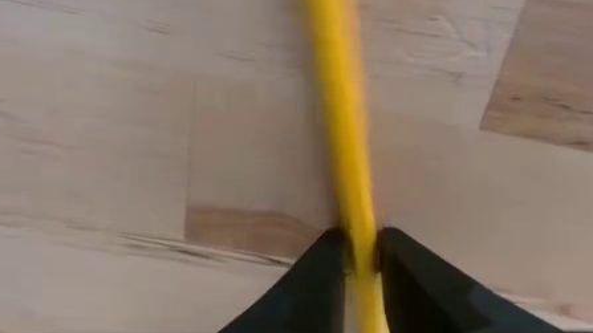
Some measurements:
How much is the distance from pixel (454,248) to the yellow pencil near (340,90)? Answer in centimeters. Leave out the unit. 5.2
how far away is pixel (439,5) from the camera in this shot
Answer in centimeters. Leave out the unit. 8.4
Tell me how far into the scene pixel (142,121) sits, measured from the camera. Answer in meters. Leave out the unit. 0.099
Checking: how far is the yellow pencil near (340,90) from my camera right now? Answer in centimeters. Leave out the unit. 9.1
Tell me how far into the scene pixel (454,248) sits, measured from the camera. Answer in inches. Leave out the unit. 4.3
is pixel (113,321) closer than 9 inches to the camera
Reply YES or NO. YES
